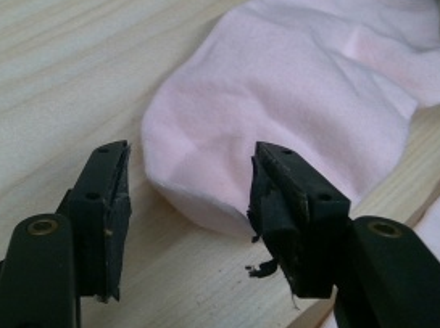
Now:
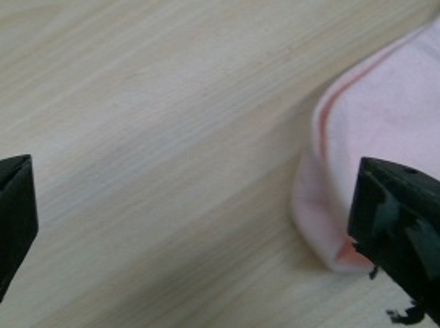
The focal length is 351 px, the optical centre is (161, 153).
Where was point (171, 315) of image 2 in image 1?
out of view
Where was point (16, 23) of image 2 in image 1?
out of view
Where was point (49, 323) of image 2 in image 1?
out of view
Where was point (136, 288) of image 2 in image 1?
out of view
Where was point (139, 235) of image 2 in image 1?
out of view
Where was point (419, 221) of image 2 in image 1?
on the gripper
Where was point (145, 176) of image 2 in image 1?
out of view
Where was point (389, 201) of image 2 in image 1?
on the gripper
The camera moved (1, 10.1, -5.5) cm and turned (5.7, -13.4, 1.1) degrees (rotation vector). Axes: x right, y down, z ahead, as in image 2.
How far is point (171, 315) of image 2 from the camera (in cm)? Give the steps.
In image 1: out of view, so can't triangulate
Depth by eye ≈ 13.2 cm
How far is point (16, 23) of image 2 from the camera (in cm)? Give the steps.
In image 1: out of view, so can't triangulate
Depth by eye ≈ 18.4 cm
